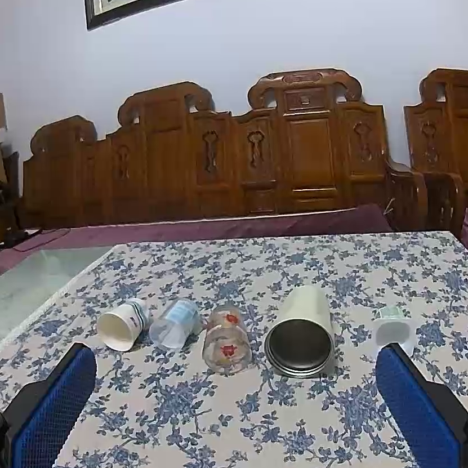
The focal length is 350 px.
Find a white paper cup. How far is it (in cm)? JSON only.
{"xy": [120, 328], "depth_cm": 52.8}
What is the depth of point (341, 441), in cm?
32.8
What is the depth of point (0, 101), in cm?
183.7
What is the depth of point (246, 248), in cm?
89.2
